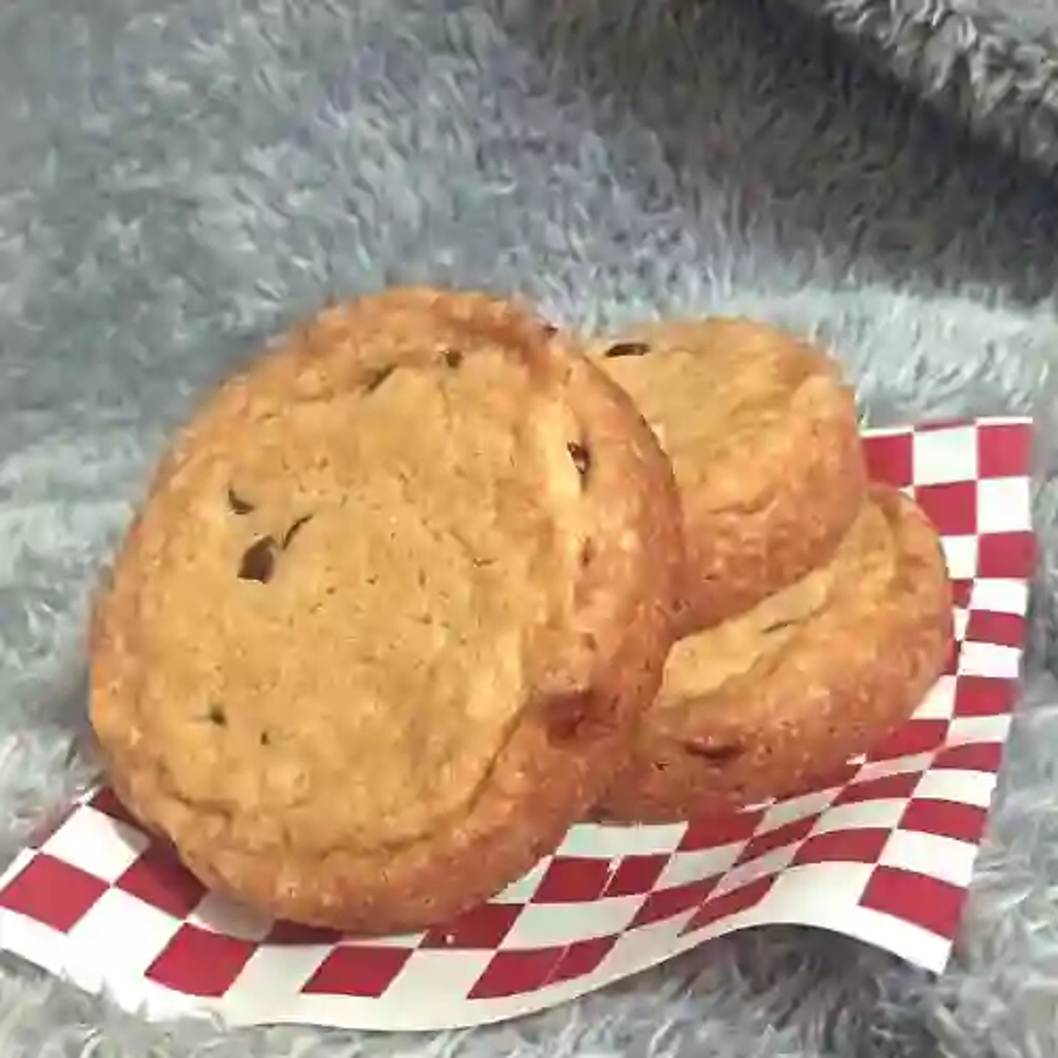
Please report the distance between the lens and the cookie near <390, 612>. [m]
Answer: 0.385 metres
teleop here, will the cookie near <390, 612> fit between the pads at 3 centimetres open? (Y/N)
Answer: N
